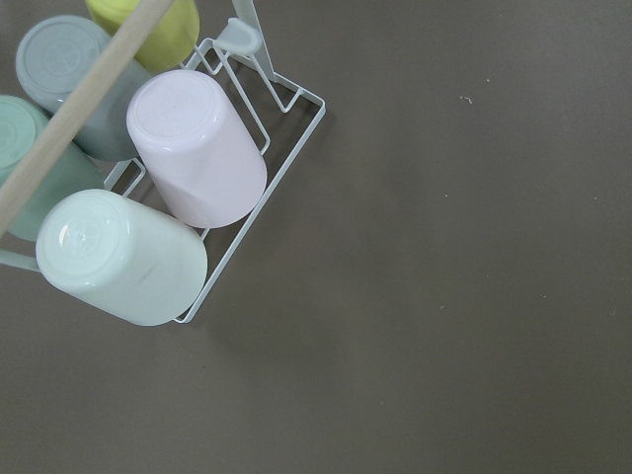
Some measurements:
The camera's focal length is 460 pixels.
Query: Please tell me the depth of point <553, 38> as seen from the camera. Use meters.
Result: 0.420 meters
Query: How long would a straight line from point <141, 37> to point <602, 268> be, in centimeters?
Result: 38.1 centimeters
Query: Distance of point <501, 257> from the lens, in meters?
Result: 0.385 meters
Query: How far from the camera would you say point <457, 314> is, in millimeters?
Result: 379 millimeters
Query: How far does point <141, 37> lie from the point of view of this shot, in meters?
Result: 0.254 meters
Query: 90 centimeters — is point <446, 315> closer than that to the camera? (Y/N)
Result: Y
